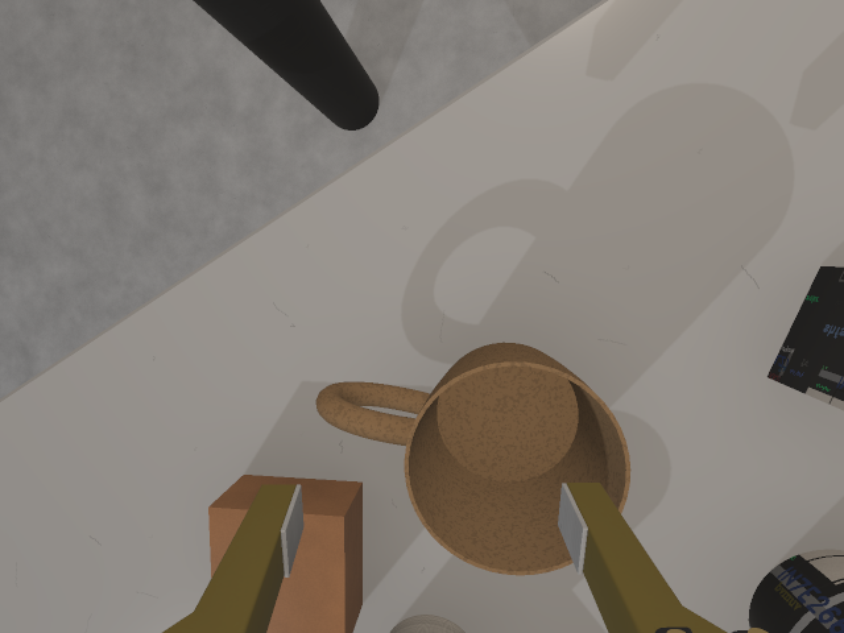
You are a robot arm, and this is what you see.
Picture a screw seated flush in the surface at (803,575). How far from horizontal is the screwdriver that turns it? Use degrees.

9 deg

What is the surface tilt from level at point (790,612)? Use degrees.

84 deg

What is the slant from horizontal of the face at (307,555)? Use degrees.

0 deg

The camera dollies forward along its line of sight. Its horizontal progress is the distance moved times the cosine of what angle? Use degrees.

80 deg

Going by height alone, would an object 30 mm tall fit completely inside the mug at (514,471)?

Yep

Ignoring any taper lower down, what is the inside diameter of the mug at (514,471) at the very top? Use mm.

69 mm

